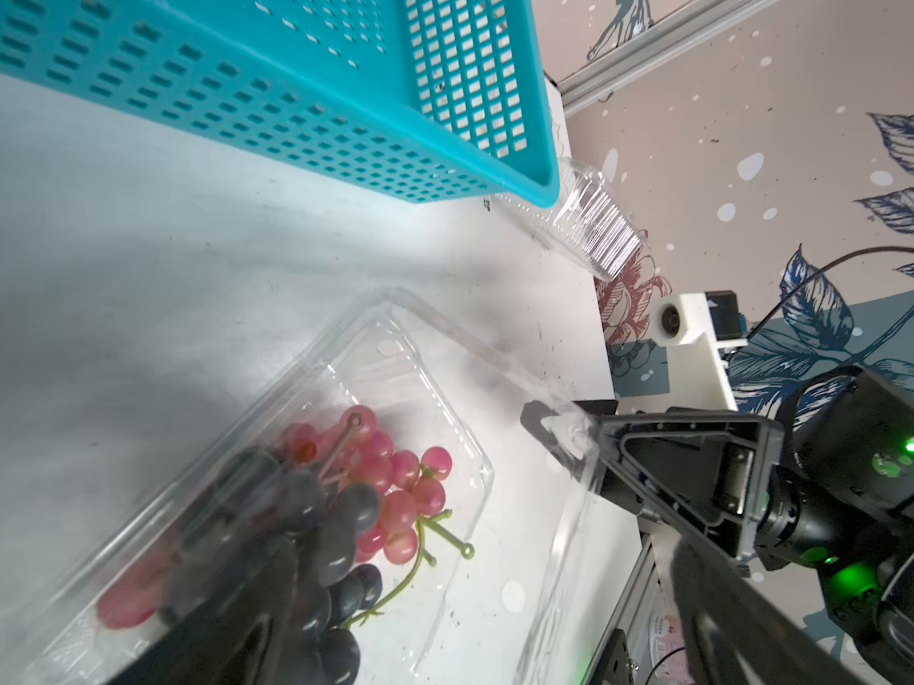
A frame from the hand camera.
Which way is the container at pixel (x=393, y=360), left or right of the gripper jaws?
left
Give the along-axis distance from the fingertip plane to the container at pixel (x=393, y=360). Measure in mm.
163
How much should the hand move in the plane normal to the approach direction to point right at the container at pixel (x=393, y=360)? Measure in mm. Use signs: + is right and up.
-59, -44
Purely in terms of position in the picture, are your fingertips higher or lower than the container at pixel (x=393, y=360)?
lower
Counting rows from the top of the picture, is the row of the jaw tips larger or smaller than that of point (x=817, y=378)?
larger
